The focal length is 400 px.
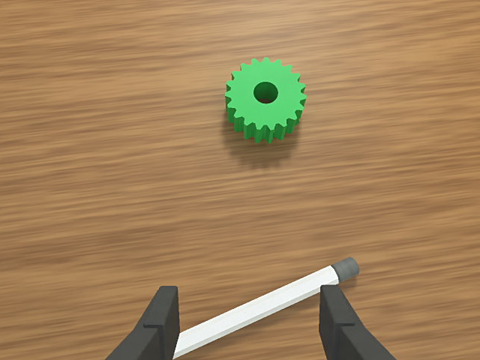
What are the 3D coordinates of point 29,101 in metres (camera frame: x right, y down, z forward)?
(-0.126, -0.047, 0.242)

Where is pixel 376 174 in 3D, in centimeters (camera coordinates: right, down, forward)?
(7.9, -0.3, 23.0)

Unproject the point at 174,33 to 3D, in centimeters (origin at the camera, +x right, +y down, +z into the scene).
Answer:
(-4.2, -9.4, 25.7)

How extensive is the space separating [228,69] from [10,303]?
0.18 metres

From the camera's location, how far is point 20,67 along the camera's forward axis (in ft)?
0.82

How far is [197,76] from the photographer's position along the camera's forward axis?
24.8 centimetres

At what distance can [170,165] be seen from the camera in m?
0.23

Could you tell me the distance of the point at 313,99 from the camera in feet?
0.80

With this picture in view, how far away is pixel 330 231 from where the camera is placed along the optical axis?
0.22 m

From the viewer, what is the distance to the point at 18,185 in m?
0.23

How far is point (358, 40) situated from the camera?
0.26m

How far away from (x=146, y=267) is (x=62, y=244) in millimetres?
48

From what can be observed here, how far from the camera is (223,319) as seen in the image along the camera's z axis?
7.79 inches

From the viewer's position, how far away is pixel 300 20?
0.26 meters
